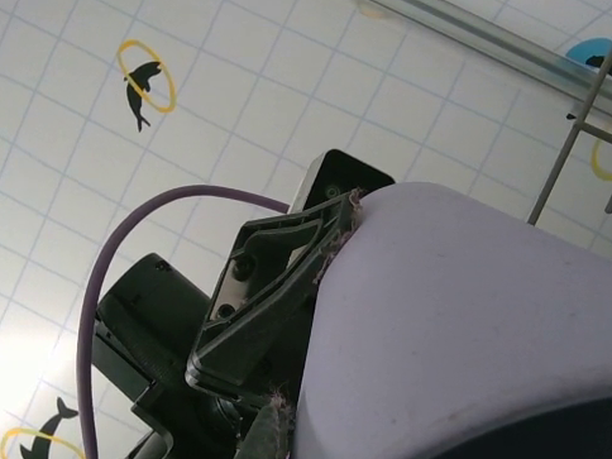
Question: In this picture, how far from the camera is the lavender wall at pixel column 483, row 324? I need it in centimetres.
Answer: 7.1

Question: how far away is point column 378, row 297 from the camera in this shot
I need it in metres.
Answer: 0.094

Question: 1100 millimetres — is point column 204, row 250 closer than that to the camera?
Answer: Yes

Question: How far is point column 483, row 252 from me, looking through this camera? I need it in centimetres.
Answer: 9.7

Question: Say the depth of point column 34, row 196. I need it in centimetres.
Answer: 68.9

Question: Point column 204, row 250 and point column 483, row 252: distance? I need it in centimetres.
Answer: 60.9

